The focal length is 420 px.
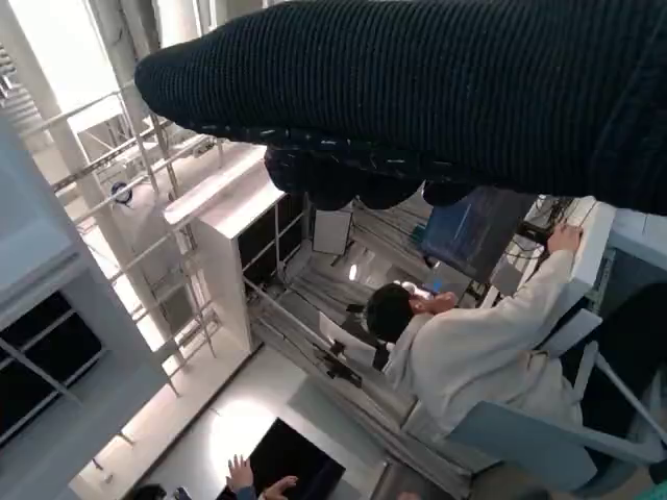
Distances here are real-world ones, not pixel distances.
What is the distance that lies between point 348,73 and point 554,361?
1219 millimetres

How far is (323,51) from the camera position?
65 millimetres

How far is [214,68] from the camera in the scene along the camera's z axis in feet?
0.245

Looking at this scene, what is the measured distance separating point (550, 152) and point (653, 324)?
1.244 m

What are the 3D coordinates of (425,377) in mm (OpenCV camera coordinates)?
(237, 327, 1060)

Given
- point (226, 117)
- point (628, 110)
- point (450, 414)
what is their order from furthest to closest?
point (450, 414) → point (226, 117) → point (628, 110)

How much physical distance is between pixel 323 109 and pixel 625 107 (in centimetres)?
4.1

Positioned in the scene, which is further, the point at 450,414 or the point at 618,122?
the point at 450,414

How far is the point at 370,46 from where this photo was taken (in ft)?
0.206

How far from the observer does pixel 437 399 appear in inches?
41.55

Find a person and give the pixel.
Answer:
[468, 343]

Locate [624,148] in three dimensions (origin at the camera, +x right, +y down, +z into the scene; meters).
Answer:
(0.037, -0.013, 0.052)

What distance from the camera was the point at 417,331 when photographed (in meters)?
1.095

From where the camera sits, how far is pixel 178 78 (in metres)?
0.079

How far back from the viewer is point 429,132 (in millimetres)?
64

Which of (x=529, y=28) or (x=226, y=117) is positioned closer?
(x=529, y=28)

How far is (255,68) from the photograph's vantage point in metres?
0.071

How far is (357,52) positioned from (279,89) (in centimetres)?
1.5
